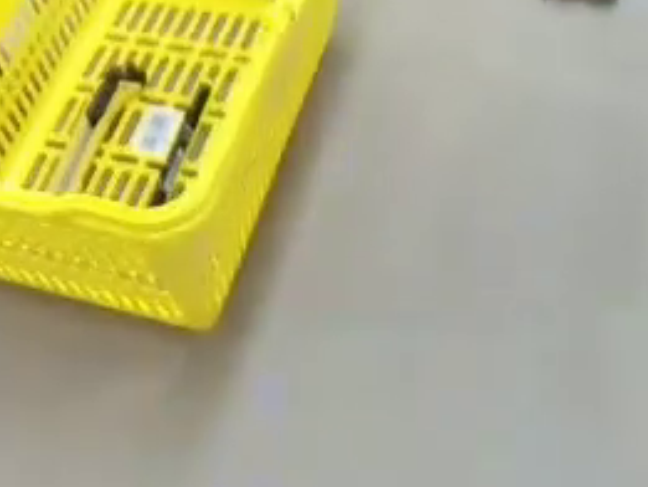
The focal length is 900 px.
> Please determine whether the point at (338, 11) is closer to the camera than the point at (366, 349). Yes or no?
no
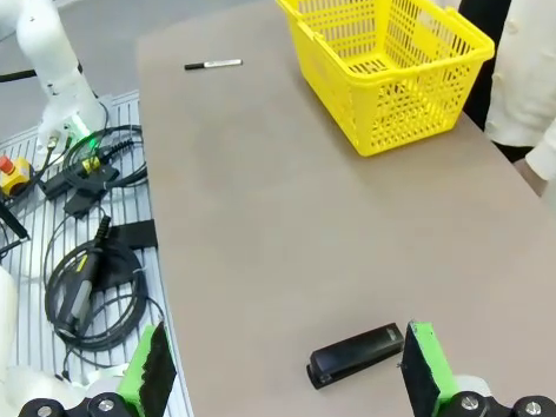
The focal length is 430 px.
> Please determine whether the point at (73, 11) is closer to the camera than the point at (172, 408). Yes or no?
no
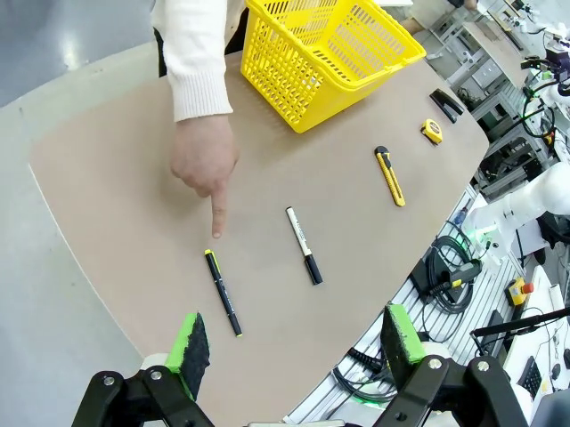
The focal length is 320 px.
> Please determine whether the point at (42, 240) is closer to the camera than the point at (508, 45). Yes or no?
yes
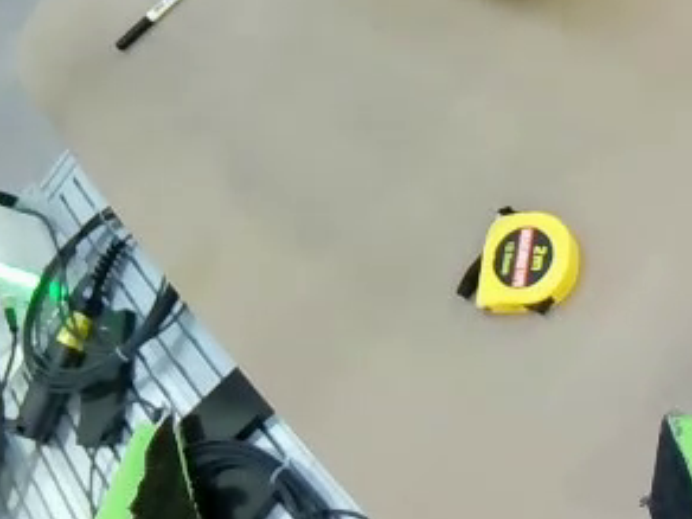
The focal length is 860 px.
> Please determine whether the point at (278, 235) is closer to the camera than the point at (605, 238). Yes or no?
no
